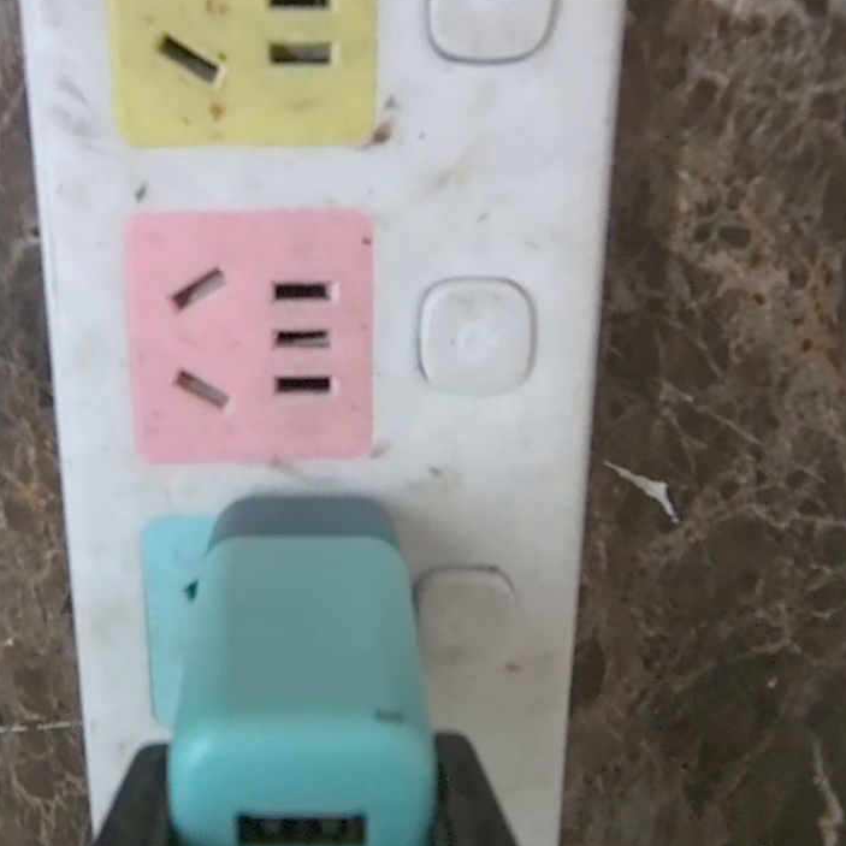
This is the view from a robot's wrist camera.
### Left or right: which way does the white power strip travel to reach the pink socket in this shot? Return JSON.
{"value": "left"}

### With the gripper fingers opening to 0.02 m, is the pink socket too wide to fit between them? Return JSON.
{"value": true}

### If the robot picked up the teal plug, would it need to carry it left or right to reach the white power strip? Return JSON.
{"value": "right"}

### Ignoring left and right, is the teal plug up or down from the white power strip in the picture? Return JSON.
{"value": "down"}

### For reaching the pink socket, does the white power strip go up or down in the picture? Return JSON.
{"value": "down"}

